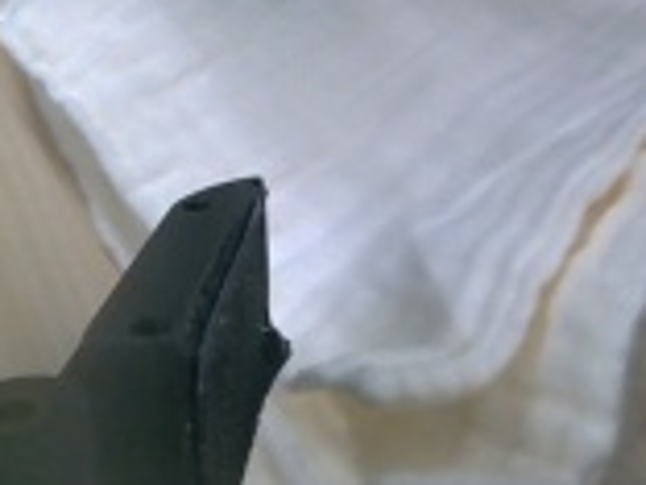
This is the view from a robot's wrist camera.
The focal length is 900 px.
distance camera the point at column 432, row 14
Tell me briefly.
About 15.5 centimetres.
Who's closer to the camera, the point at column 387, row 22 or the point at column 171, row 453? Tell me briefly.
It's the point at column 171, row 453.
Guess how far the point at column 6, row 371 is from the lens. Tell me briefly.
Approximately 15.8 centimetres.
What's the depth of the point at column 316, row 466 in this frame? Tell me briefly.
It's 11.6 centimetres away.
